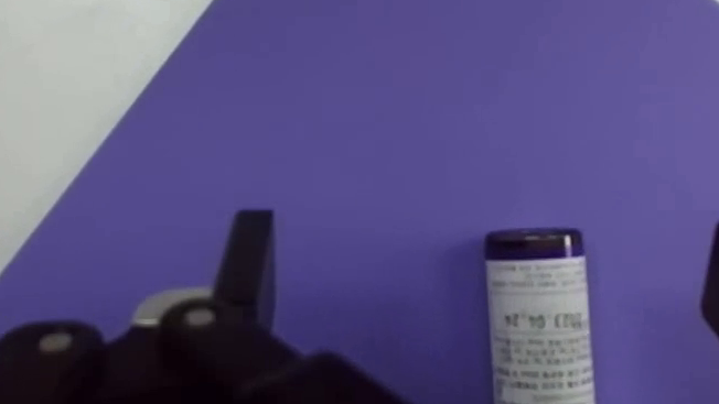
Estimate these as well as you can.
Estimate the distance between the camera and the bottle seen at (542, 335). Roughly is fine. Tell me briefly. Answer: Its depth is about 19 cm.
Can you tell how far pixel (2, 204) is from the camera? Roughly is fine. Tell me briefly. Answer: 22 cm.
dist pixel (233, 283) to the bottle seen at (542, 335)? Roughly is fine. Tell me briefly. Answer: 9 cm or so.
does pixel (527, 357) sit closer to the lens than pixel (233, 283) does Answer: no
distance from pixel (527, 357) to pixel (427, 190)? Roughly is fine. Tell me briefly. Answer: About 5 cm.
